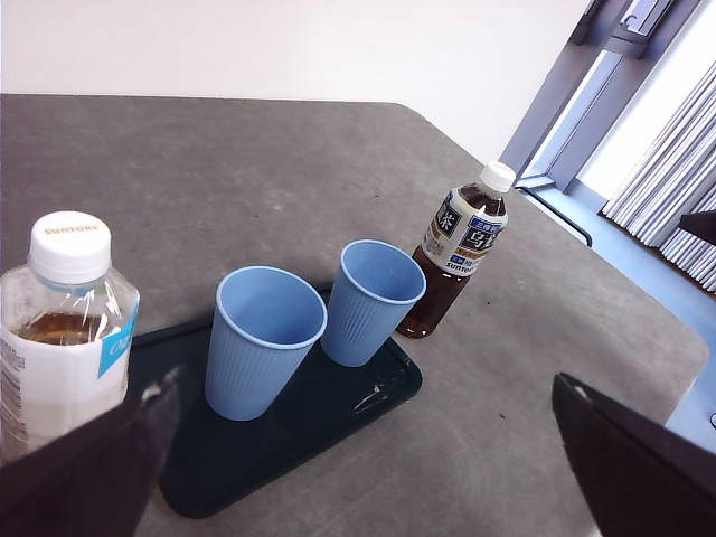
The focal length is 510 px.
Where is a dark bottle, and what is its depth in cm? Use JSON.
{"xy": [471, 217], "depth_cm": 47.0}
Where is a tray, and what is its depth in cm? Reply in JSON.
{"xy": [219, 459], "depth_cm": 38.7}
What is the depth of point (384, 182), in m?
0.84
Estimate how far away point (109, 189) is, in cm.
57.5
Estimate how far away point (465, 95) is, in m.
1.32
